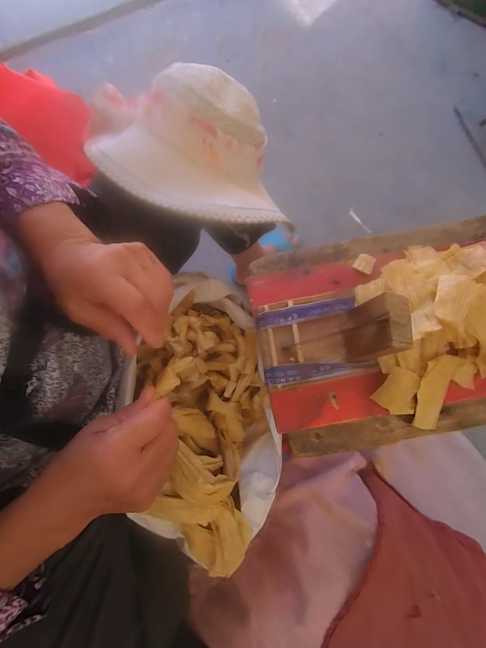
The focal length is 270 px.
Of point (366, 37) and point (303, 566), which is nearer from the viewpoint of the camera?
point (303, 566)

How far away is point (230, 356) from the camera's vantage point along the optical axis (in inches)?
16.31

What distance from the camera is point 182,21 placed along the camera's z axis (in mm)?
1039

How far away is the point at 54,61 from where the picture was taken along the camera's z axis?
1025 millimetres

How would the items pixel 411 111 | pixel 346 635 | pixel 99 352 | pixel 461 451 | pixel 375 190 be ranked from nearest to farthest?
1. pixel 99 352
2. pixel 346 635
3. pixel 461 451
4. pixel 375 190
5. pixel 411 111

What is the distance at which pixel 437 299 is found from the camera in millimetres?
238

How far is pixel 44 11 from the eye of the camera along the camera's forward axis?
1091 millimetres

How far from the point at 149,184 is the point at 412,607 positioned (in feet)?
2.324

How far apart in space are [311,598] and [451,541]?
329mm

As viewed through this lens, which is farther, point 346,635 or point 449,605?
point 449,605

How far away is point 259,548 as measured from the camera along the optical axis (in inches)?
18.76

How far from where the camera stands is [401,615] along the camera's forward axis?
1.346 ft

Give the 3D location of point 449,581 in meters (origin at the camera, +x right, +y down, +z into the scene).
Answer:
(0.352, 0.442, 0.474)

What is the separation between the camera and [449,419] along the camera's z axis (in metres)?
0.287

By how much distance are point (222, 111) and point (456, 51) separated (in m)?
1.267

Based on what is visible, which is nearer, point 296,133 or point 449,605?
point 449,605

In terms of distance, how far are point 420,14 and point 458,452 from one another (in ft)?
5.096

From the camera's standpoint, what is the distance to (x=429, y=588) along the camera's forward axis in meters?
0.448

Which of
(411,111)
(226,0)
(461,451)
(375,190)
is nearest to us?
(461,451)

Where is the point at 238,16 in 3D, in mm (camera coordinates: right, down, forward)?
(-20, -1179, 1057)

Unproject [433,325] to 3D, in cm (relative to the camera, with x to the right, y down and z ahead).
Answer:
(15.5, 0.2, 22.8)

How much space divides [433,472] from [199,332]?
0.663 meters

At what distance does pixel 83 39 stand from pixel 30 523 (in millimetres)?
1536
